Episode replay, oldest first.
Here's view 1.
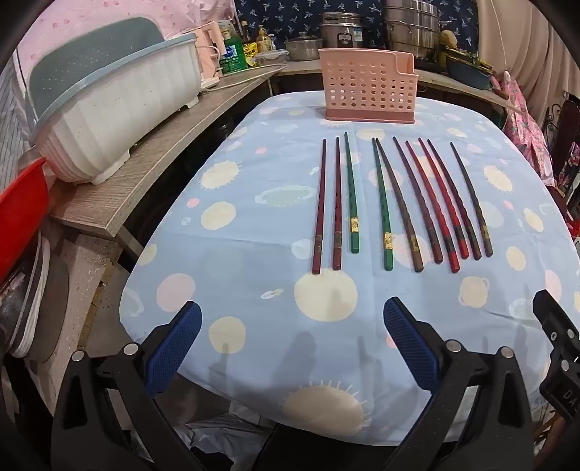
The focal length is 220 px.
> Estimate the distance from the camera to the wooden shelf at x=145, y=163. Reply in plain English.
The camera is separated from the wooden shelf at x=145, y=163 by 10.8 inches.
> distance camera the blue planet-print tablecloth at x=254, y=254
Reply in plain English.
From where the picture was taken, the blue planet-print tablecloth at x=254, y=254 is about 8.8 inches away.
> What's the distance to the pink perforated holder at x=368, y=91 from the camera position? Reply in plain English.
The camera's distance to the pink perforated holder at x=368, y=91 comes out to 12.9 inches.
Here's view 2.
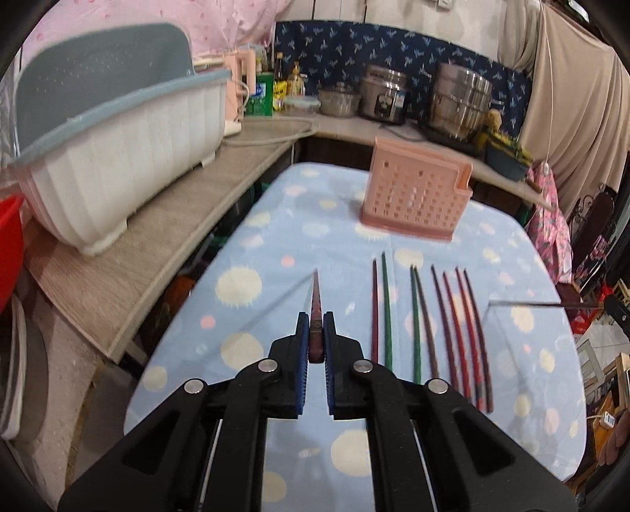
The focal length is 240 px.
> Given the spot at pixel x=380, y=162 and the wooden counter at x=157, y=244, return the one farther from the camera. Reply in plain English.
From the camera's viewpoint, the farther of the spot at pixel x=380, y=162 and the wooden counter at x=157, y=244 is the spot at pixel x=380, y=162.
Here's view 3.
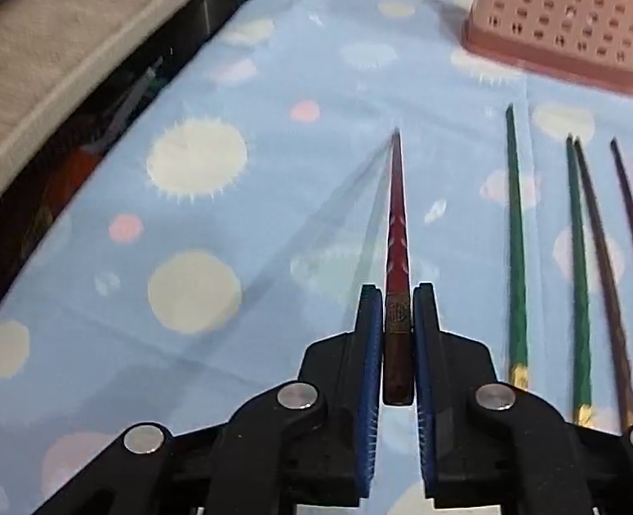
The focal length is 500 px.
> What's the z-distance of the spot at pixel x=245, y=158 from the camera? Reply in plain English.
The spot at pixel x=245, y=158 lies at roughly 11.7 inches from the camera.
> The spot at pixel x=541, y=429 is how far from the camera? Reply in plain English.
The picture puts the spot at pixel x=541, y=429 at a depth of 2.6 inches.
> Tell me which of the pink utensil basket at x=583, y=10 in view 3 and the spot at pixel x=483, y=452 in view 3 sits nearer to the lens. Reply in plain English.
Comparing the pink utensil basket at x=583, y=10 in view 3 with the spot at pixel x=483, y=452 in view 3, the nearer to the camera is the spot at pixel x=483, y=452 in view 3.
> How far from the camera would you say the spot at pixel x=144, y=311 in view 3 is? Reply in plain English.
The spot at pixel x=144, y=311 in view 3 is at a depth of 9.4 inches.
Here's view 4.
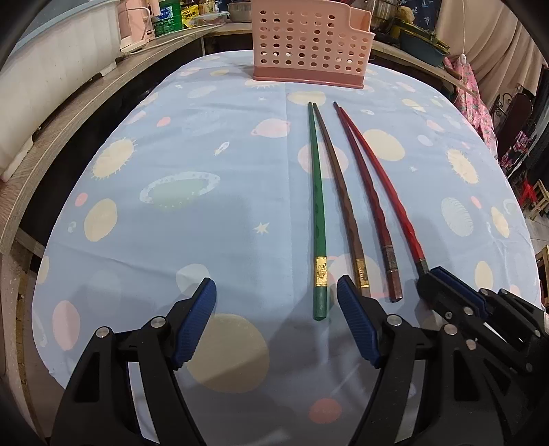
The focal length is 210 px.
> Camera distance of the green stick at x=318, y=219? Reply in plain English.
The distance between the lens and the green stick at x=318, y=219 is 5.9 inches.
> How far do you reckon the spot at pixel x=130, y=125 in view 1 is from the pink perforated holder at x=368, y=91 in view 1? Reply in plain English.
The spot at pixel x=130, y=125 in view 1 and the pink perforated holder at x=368, y=91 in view 1 are 16.8 inches apart.
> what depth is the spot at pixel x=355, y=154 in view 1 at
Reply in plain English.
From where the picture was taken, the spot at pixel x=355, y=154 in view 1 is about 12.0 inches away.
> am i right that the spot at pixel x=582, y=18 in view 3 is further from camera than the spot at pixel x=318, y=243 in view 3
yes
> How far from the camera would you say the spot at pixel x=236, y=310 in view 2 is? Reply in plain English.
From where the picture was taken, the spot at pixel x=236, y=310 in view 2 is about 10.9 inches away.
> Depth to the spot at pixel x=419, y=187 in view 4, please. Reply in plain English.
The distance from the camera to the spot at pixel x=419, y=187 in view 4 is 6.7 inches.
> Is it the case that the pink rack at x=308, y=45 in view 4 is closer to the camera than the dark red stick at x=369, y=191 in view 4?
no
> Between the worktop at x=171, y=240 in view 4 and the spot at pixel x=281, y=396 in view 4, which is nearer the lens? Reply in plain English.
Of the spot at pixel x=281, y=396 in view 4 and the worktop at x=171, y=240 in view 4, the camera is closer to the spot at pixel x=281, y=396 in view 4.
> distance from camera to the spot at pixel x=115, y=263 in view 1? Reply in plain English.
Measured from the camera, the spot at pixel x=115, y=263 in view 1 is 11.0 inches away.
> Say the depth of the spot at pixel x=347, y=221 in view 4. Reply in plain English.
The spot at pixel x=347, y=221 in view 4 sits 5.9 inches from the camera.
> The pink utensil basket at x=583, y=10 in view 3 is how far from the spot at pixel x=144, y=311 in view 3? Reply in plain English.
The straight-line distance between the spot at pixel x=144, y=311 in view 3 and the pink utensil basket at x=583, y=10 in view 3 is 14.4 inches.
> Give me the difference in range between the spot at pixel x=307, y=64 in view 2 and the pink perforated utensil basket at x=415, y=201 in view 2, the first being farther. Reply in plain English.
The difference in camera distance, the spot at pixel x=307, y=64 in view 2 minus the pink perforated utensil basket at x=415, y=201 in view 2, is 25.7 inches.
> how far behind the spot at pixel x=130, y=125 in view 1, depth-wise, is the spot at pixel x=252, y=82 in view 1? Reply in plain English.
Along the optical axis, the spot at pixel x=252, y=82 in view 1 is offset behind the spot at pixel x=130, y=125 in view 1 by 8.3 inches.
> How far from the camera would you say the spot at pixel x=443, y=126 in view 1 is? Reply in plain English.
Measured from the camera, the spot at pixel x=443, y=126 in view 1 is 13.5 inches away.
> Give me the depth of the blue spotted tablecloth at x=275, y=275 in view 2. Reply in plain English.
The scene depth at the blue spotted tablecloth at x=275, y=275 in view 2 is 12.7 inches.
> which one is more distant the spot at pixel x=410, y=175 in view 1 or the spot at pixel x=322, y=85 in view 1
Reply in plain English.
Of the pair the spot at pixel x=410, y=175 in view 1 and the spot at pixel x=322, y=85 in view 1, the one farther out is the spot at pixel x=322, y=85 in view 1.
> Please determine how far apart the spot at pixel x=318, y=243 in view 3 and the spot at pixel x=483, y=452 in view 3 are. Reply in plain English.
The direct distance between the spot at pixel x=318, y=243 in view 3 and the spot at pixel x=483, y=452 in view 3 works out to 7.9 inches.
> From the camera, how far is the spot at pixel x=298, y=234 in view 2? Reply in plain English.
The camera's distance to the spot at pixel x=298, y=234 in view 2 comes out to 15.2 inches.
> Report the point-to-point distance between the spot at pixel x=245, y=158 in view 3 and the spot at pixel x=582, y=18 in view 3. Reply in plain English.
A straight line from the spot at pixel x=245, y=158 in view 3 to the spot at pixel x=582, y=18 in view 3 would be 10.9 inches long.
